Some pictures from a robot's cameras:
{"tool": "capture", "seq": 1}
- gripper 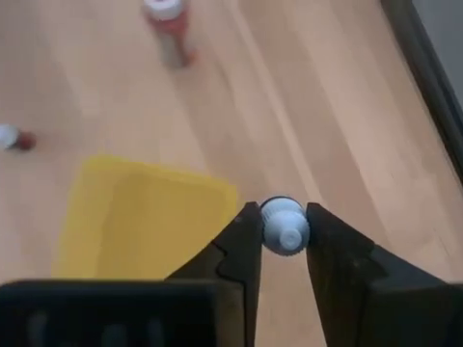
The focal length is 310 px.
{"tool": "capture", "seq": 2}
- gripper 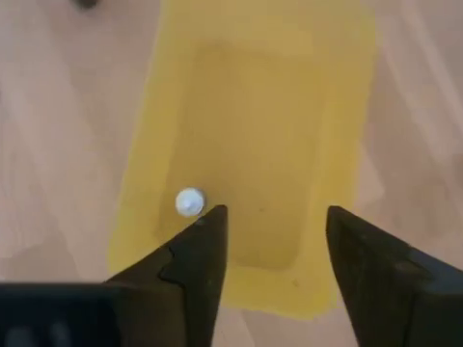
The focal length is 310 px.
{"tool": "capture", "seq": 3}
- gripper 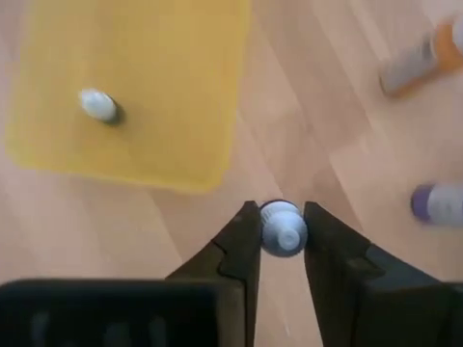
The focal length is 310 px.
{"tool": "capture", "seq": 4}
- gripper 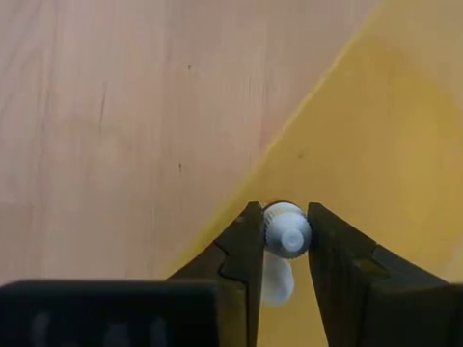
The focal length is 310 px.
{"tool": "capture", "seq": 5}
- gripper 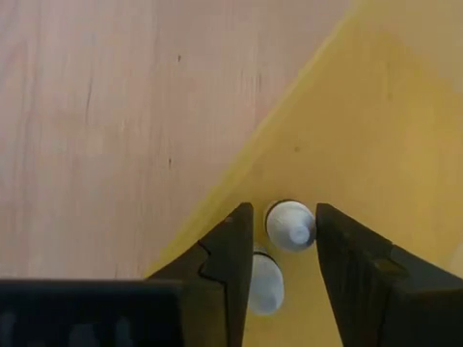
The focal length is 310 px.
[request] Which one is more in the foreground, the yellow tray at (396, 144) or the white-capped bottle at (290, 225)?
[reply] the white-capped bottle
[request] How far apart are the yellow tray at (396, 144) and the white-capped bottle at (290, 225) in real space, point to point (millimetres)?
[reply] 80 mm
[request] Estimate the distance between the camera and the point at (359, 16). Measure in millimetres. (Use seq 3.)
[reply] 255 mm
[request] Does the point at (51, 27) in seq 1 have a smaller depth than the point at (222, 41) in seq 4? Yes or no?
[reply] no
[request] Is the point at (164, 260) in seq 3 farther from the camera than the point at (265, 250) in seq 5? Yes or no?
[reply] yes
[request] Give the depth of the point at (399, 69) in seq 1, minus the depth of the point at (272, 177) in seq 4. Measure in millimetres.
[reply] 171 mm
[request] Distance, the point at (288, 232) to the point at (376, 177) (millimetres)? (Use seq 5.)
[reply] 68 mm
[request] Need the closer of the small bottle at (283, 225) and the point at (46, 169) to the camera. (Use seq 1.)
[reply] the small bottle at (283, 225)
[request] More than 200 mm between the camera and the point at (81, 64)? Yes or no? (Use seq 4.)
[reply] no
